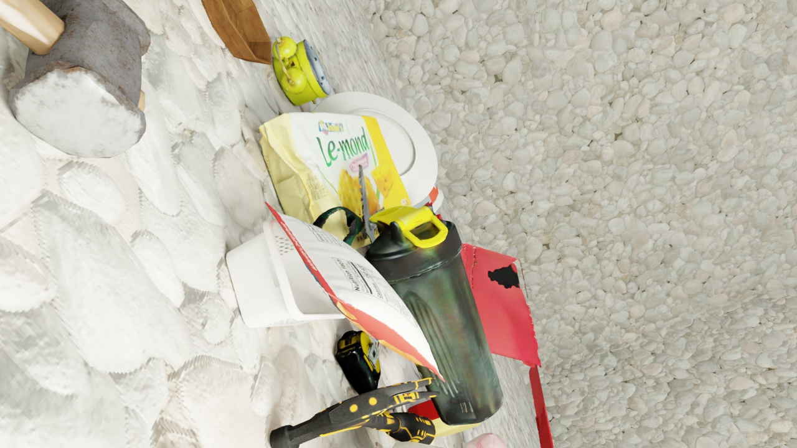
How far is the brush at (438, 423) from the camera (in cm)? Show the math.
Opposite edges: (408, 409), (479, 424)
Physical span across the line of sight ≈ 10.4 cm
Span in pixels = sqrt((479 - 408)^2 + (424 - 409)^2) = 73 px
Focal length ≈ 570 px
Distance from the camera = focal length * physical span / span in pixels = 570 * 10.4 / 73 = 81.2 cm
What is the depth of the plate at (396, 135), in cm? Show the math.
Opposite edges: (325, 97), (429, 196)
Physical span across the line of sight ≈ 21.1 cm
Span in pixels = sqrt((429 - 325)^2 + (196 - 97)^2) = 144 px
Distance from the camera = focal length * physical span / span in pixels = 570 * 21.1 / 144 = 83.5 cm
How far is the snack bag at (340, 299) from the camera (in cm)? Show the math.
Opposite edges: (266, 203), (444, 380)
Physical span across the line of sight ≈ 19.0 cm
Span in pixels = sqrt((444 - 266)^2 + (380 - 203)^2) = 251 px
Distance from the camera = focal length * physical span / span in pixels = 570 * 19.0 / 251 = 43.1 cm
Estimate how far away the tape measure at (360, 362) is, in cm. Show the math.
Opposite edges: (345, 332), (376, 389)
Physical span across the line of sight ≈ 6.9 cm
Span in pixels = sqrt((376 - 345)^2 + (389 - 332)^2) = 65 px
Distance from the camera = focal length * physical span / span in pixels = 570 * 6.9 / 65 = 60.5 cm
